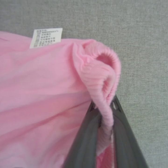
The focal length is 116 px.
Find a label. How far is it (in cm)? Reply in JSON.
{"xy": [45, 37], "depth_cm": 11.1}
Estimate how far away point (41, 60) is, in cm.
10.4
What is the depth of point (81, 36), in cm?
11.9
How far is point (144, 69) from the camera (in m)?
0.13
